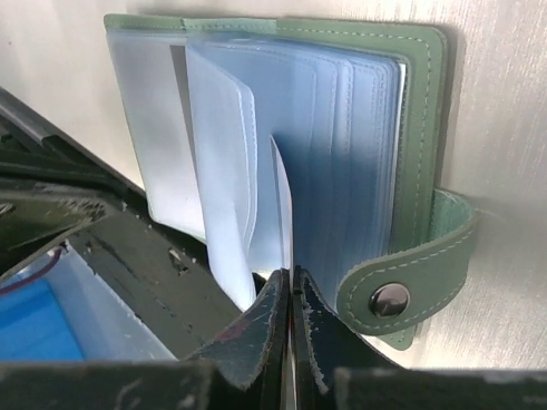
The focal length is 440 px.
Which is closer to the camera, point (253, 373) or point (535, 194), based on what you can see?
point (253, 373)

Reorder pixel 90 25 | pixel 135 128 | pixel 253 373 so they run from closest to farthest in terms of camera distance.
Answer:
pixel 253 373, pixel 135 128, pixel 90 25

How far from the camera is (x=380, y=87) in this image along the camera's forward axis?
112 mm

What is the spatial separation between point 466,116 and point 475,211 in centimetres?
2.4

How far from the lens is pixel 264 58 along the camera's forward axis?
0.444 ft

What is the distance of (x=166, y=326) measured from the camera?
0.326 m

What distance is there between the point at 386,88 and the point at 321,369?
0.073 m

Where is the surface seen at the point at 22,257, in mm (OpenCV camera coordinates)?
(-100, 21, 179)

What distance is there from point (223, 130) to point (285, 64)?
3.6 centimetres

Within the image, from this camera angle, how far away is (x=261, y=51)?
0.444ft

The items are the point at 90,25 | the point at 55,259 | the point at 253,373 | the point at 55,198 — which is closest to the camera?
the point at 253,373

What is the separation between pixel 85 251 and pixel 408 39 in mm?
381

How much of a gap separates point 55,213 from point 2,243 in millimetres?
32

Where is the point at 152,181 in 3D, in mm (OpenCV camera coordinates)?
(-59, -12, 220)

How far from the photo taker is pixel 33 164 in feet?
0.520

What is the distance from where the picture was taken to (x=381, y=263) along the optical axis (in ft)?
0.333

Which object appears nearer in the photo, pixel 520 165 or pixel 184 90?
pixel 520 165

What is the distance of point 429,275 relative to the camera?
0.349 ft

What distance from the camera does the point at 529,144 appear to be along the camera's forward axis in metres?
0.096

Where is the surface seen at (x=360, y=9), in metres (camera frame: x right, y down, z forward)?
(0.023, -0.052, 0.116)

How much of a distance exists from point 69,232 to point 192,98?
0.071 meters

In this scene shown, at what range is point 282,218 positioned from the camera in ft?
0.519

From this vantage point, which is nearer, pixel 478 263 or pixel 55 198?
pixel 478 263
